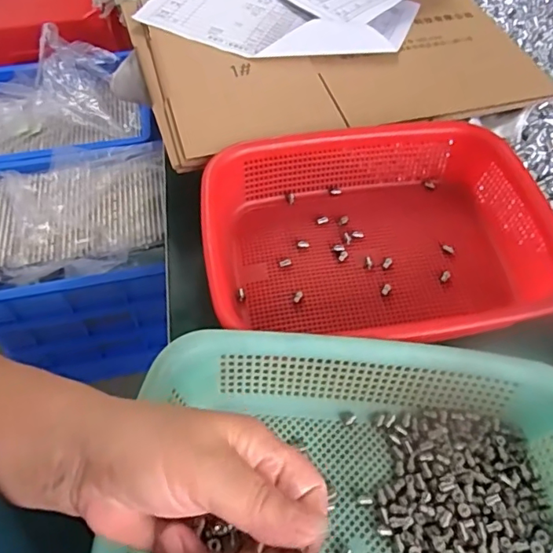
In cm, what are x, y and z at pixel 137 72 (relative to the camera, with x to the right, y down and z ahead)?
(-15.8, -23.2, 56.1)

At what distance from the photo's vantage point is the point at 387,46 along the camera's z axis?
55.7 centimetres

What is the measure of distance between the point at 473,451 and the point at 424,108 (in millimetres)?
357

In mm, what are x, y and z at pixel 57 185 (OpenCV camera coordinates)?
(-416, -175, 971)

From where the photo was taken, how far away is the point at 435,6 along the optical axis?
0.61 m

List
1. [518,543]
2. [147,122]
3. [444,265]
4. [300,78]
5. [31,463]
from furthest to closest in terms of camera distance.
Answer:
[147,122]
[300,78]
[444,265]
[518,543]
[31,463]

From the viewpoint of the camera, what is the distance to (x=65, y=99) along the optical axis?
1.01m

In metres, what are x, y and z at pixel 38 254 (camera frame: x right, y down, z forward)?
(-0.408, -0.043, 0.895)

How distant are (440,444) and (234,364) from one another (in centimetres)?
15.8

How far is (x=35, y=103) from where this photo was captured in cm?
98.9

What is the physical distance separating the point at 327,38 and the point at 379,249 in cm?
24.0

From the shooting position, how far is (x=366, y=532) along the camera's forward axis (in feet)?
1.24

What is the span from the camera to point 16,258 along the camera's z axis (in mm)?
889

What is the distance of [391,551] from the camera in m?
0.37

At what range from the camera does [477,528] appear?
376 mm

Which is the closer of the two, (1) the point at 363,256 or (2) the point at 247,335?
(2) the point at 247,335

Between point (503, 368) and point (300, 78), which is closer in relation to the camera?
point (503, 368)

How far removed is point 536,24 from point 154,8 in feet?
1.62

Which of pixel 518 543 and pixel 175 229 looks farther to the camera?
pixel 175 229

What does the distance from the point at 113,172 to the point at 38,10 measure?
1.791 feet

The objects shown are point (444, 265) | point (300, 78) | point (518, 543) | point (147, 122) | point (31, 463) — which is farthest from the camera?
point (147, 122)

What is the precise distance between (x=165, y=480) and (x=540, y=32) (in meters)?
0.69

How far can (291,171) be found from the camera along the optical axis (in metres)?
0.51
